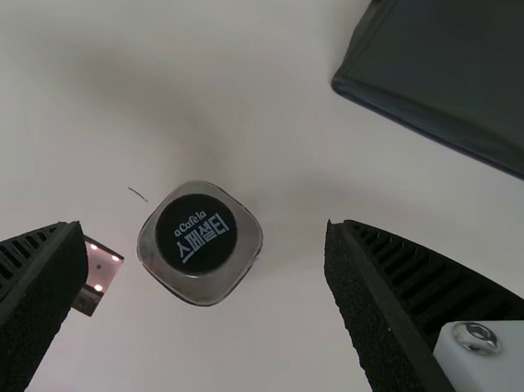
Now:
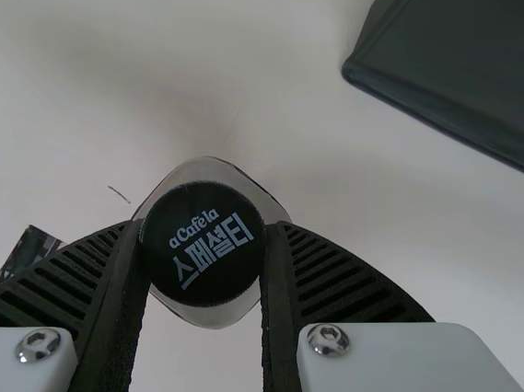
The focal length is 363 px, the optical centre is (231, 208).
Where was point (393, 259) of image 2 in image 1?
hidden
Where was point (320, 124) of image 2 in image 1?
[314, 131]
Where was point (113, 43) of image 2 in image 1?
[131, 65]
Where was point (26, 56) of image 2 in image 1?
[56, 77]
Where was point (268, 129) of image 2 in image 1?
[268, 135]
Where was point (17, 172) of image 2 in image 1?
[48, 177]
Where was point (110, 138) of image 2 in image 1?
[130, 146]
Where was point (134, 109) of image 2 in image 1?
[150, 121]
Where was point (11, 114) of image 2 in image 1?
[43, 127]
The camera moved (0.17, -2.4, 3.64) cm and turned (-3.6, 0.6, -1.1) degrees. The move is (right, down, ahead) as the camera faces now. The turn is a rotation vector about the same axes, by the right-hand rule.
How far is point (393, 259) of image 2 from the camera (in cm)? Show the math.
Match in image 1: hidden, so can't triangulate
Depth by eye ~ 30.5 cm
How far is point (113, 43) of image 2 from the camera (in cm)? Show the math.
Match in image 1: (131, 65)
Lens distortion: small
Corrected for the turn = (131, 65) rotated by (3.6, -0.6, 1.1) degrees = (127, 35)
Disparity in x = 127 - 113 = 14 px
Pixels from centre = 127 - 231 = -104 px
Depth = (focal length * move right - pixels from centre * move ahead) / disparity = (363 * 0.17 - (-104) * 3.64) / 14 = (61.71 - (-378.56)) / 14 = 440.27 / 14 = 31.4 cm
